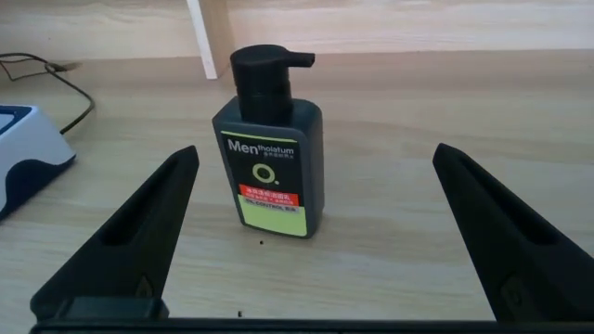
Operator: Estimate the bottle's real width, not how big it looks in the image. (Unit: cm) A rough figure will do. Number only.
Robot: 7
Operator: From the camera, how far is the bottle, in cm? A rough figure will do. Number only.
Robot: 18
